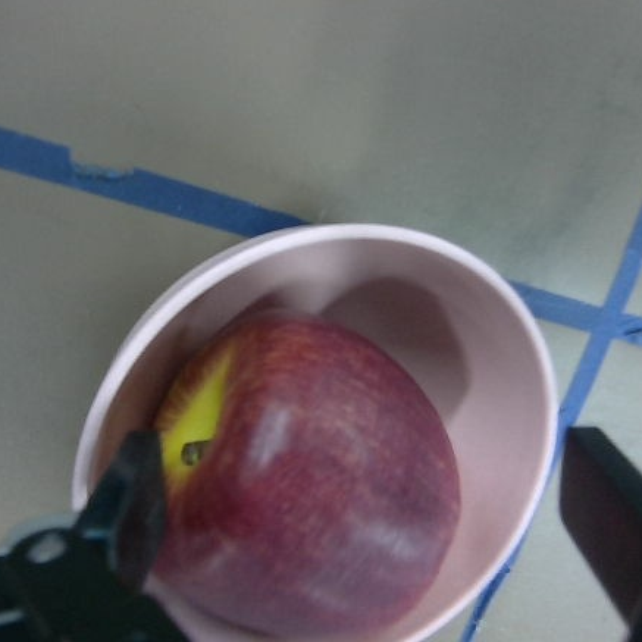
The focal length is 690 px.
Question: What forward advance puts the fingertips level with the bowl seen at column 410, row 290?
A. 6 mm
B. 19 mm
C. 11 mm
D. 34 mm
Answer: D. 34 mm

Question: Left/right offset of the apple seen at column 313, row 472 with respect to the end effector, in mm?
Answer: Left: 10 mm.

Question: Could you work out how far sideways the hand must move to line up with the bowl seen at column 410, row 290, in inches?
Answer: Right: 0.6 in.

